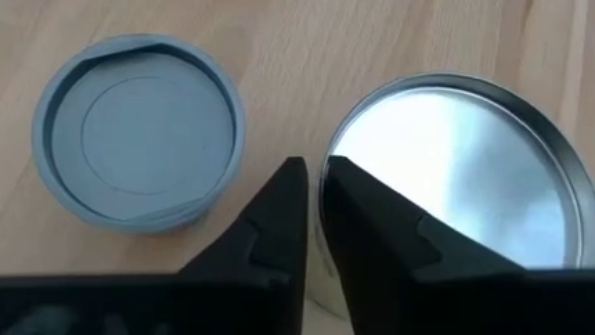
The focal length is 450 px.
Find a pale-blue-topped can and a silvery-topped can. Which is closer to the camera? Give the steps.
Pale-blue-topped can: at (139, 147), depth ≈ 14.5 cm
Silvery-topped can: at (460, 183), depth ≈ 11.3 cm
Compare the depths: 11.3 < 14.5
Answer: silvery-topped can
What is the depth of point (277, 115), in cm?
21.0
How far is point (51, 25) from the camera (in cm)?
25.1
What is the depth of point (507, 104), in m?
0.120
